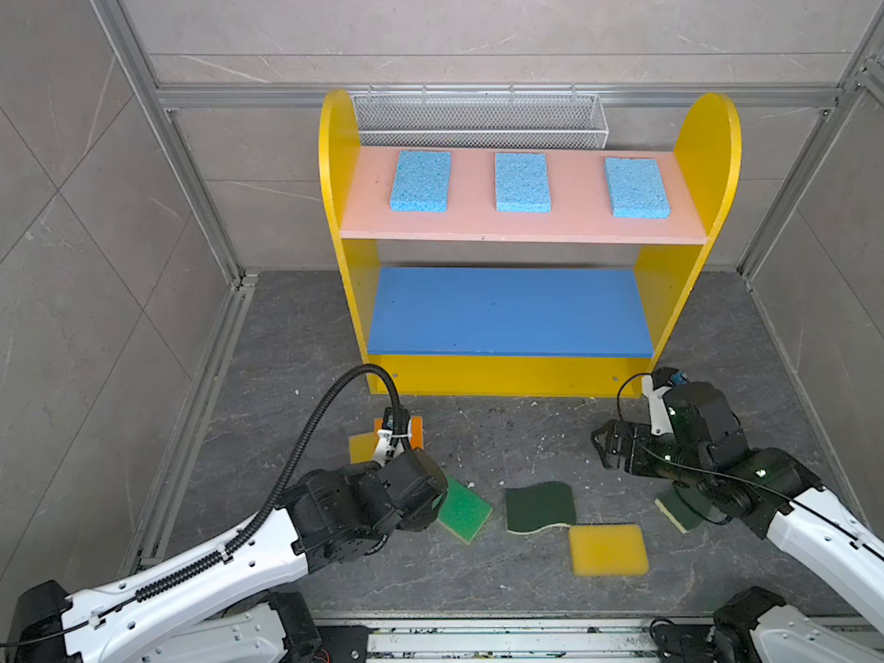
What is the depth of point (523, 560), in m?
0.837
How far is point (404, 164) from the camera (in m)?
0.783
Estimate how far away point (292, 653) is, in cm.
63.8
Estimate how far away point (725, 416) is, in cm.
59.9
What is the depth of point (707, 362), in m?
1.079
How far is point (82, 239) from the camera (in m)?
0.784
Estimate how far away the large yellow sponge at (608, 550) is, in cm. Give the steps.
Edges: (569, 550), (648, 550)
Physical span: about 12.0 cm
Span in the image = 648 - 569 = 79 px
Focal length: about 540 px
Depth = focal length * physical span / span in the image = 540 * 12.0 / 79 = 82.0 cm
